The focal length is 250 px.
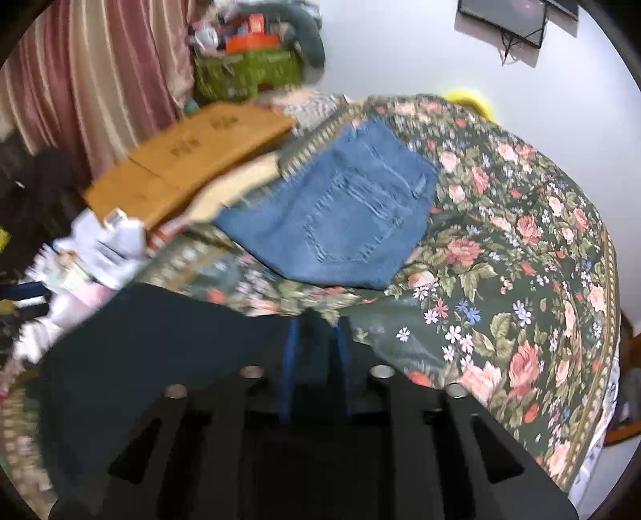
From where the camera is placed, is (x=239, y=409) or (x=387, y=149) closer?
(x=239, y=409)

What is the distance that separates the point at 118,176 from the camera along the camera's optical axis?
1.451 ft

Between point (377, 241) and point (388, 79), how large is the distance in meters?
1.231

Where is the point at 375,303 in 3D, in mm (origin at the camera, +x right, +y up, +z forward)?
(51, -31, 195)

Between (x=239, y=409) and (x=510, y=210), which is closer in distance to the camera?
(x=239, y=409)

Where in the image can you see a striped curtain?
(100, 72)

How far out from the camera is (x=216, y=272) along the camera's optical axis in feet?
0.950

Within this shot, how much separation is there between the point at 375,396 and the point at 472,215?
34.3 cm

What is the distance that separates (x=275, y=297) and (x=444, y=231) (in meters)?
0.241

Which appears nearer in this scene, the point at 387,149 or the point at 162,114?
the point at 387,149

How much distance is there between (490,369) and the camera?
15.4 centimetres

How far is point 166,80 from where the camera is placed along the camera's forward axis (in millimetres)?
989

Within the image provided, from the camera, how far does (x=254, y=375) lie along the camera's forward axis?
0.249 feet

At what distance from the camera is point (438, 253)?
0.837 ft

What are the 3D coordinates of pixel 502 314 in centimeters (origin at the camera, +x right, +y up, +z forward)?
(17.5, -4.5, 17.7)

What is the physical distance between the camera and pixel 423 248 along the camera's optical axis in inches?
11.18

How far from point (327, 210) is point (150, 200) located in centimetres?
33.7

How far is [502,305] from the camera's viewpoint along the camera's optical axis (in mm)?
182

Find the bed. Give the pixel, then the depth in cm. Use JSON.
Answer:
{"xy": [521, 224], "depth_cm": 30.0}
